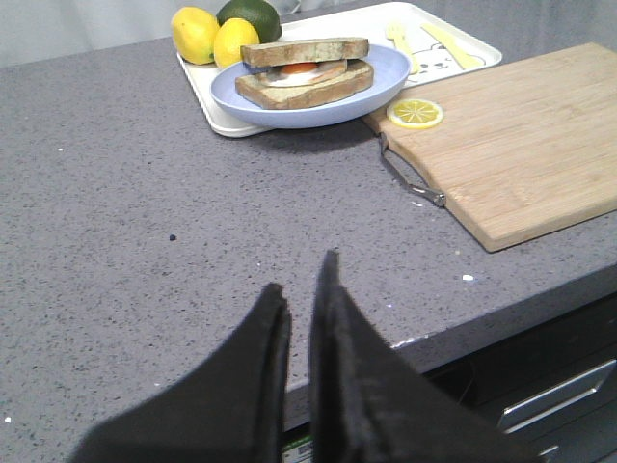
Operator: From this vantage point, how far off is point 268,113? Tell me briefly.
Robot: 45.7 cm, roughly.
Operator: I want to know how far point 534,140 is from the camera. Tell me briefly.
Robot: 45.2 cm, roughly.
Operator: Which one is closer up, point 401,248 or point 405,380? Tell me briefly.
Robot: Going with point 405,380.
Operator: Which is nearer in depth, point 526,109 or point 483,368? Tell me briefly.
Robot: Point 483,368, I think.
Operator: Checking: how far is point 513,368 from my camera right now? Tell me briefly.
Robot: Its depth is about 41.8 cm.
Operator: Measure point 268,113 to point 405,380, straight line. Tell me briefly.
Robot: About 40.2 cm.
